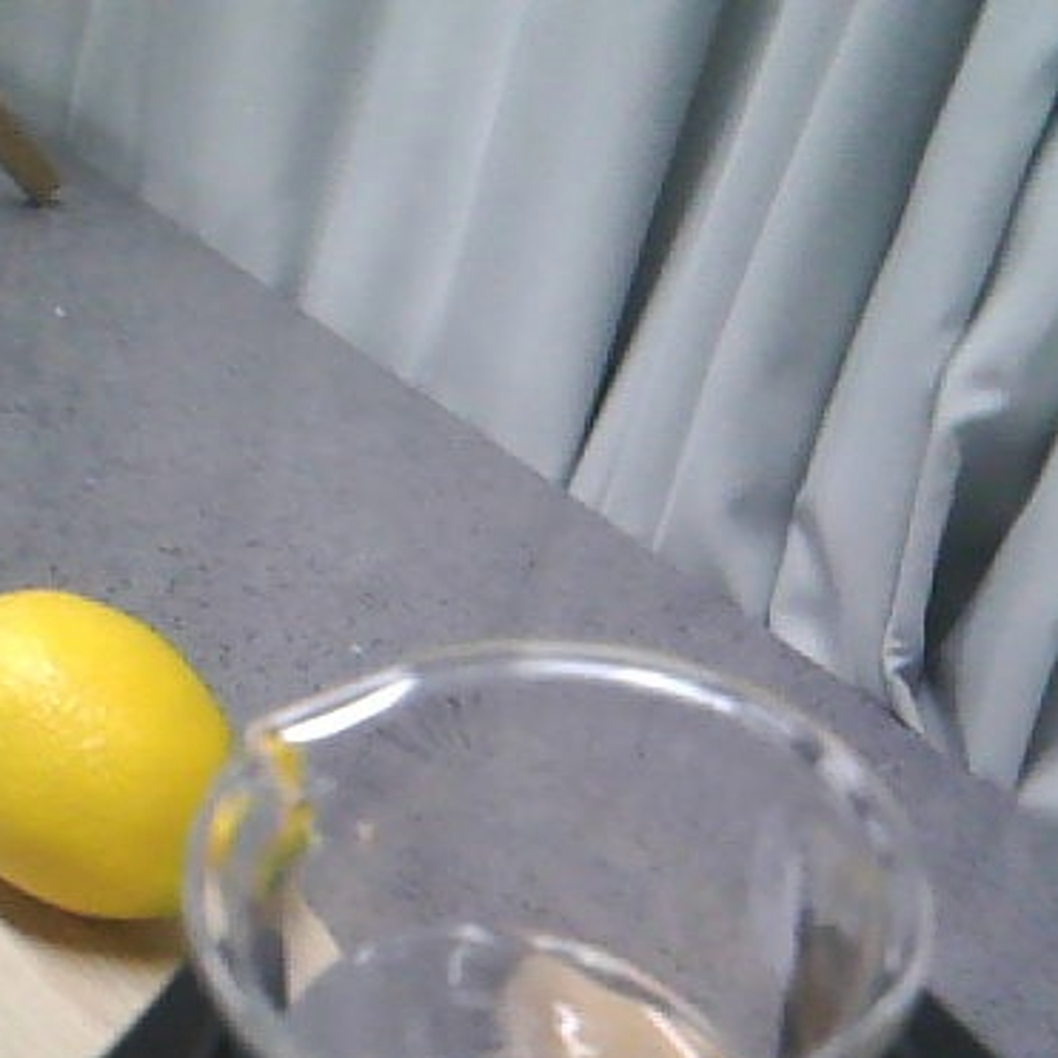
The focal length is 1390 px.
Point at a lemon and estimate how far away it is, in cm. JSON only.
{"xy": [67, 742], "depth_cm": 30.1}
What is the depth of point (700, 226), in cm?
59.5
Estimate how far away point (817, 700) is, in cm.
58.7
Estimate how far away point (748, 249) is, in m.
0.574
